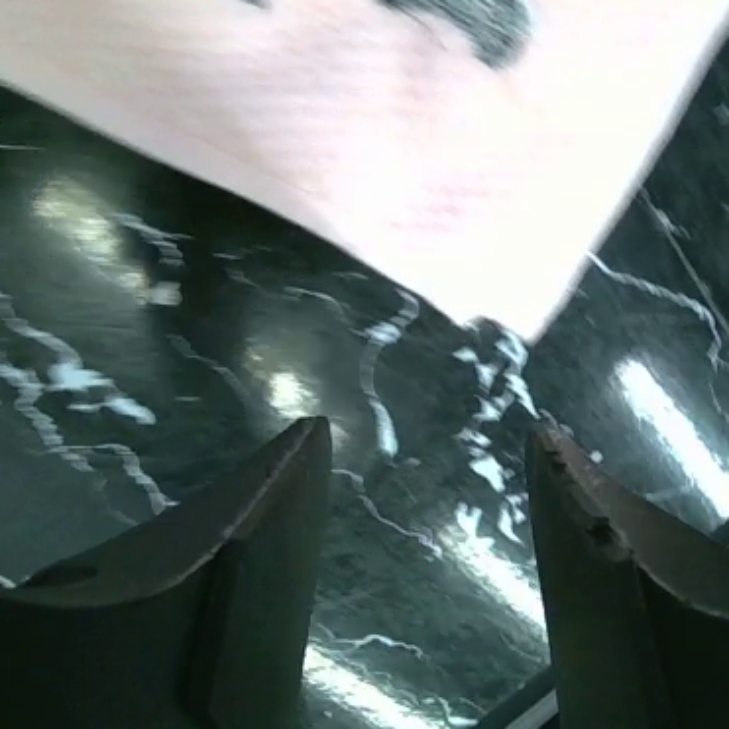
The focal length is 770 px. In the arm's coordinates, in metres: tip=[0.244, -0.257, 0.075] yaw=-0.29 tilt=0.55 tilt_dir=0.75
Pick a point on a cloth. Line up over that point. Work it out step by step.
Cloth: at (441, 61)
Going straight down, the gripper lands at: (358, 325)
Gap right in the image ≈ 0.019 m
Gap up in the image ≈ 0.067 m
Image right, in the arm's axes = (cos(yaw), sin(yaw)) = (cos(-0.29), sin(-0.29)) = (0.958, -0.286)
Image up, in the arm's axes = (-sin(yaw), cos(yaw)) = (0.286, 0.958)
Move = gap right * image right + gap up * image up = 0.019 * (0.958, -0.286) + 0.067 * (0.286, 0.958) = (0.037, 0.059) m
Target = tip + move = (0.244, -0.257) + (0.037, 0.059) = (0.281, -0.198) m
Length of the move = sqrt(0.037^2 + 0.059^2) = 0.070 m
Already lined up (within 0.02 m)? 0.070 >= 0.02, so no
